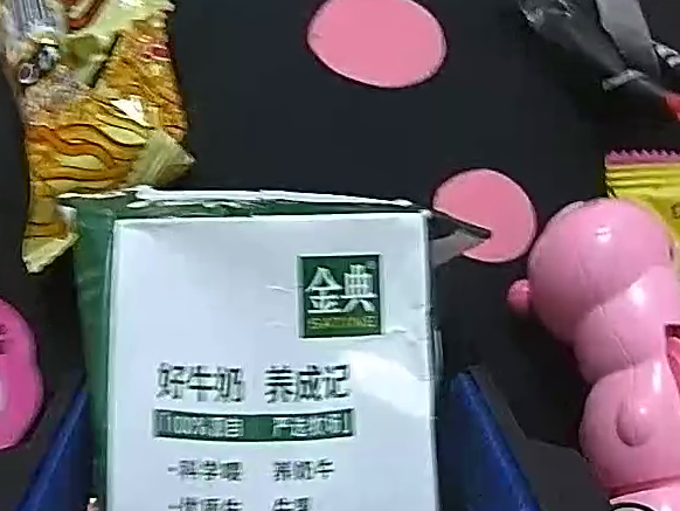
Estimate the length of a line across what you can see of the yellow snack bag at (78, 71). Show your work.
Actual span: about 4.2 cm
Endpoints: (8, 81), (171, 59)
Span in the image = sqrt((171 - 8)^2 + (81 - 59)^2) = 164 px
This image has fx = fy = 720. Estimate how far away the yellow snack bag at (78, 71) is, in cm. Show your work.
Depth = focal length * actual span / span in the image = 720 * 4.2 / 164 = 18.4 cm
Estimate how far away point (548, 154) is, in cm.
19.3
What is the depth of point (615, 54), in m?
0.192
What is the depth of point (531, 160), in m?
0.192
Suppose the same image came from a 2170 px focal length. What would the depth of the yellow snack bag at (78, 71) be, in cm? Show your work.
Depth = focal length * actual span / span in the image = 2170 * 4.2 / 164 = 55.6 cm
